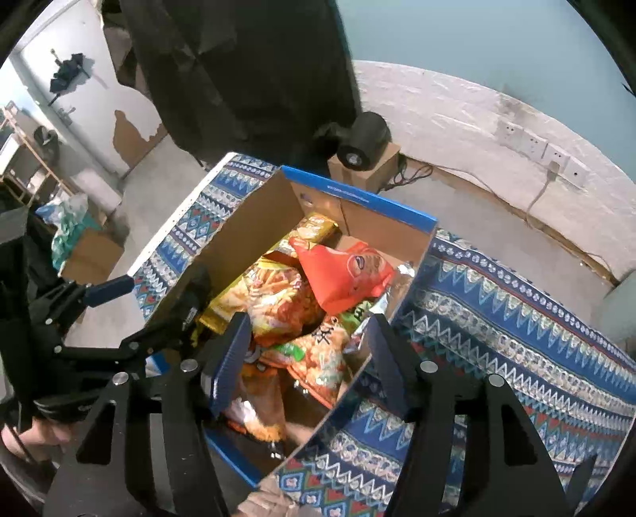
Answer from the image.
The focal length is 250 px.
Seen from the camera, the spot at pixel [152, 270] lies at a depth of 45.7 centimeters.
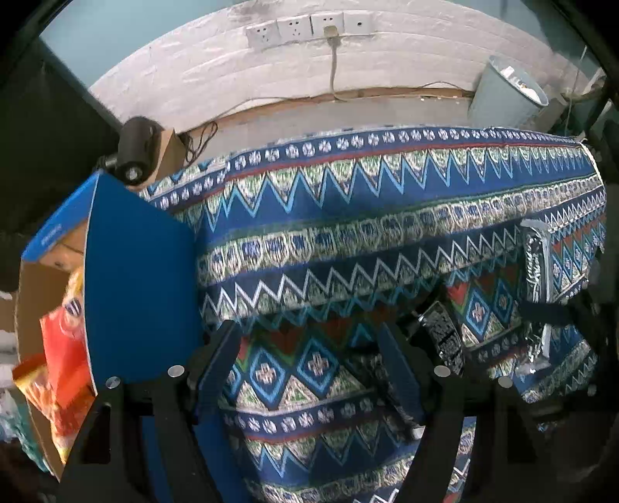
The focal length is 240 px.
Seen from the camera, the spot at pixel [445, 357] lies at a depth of 12.8 centimeters.
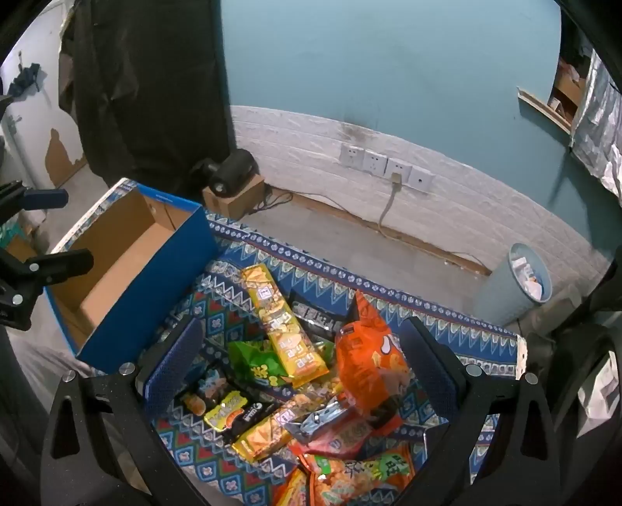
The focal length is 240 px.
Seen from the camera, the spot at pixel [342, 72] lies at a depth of 58.2 centimeters.
